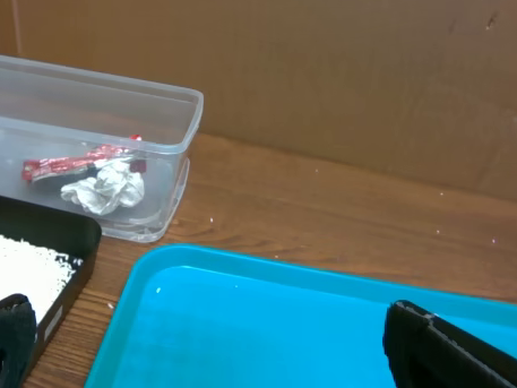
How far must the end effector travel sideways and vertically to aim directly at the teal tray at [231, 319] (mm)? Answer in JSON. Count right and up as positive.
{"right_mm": 16, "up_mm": -153}
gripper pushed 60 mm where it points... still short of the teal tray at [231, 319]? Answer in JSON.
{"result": true}
